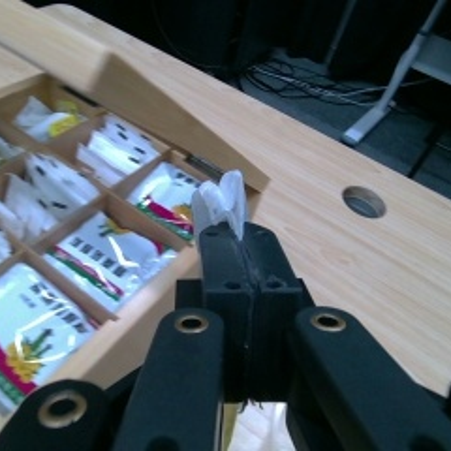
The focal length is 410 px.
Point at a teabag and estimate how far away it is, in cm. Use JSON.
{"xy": [106, 258], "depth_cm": 25.0}
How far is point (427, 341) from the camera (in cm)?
33.4
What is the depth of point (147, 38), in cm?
165.3
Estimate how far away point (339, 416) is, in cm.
5.4
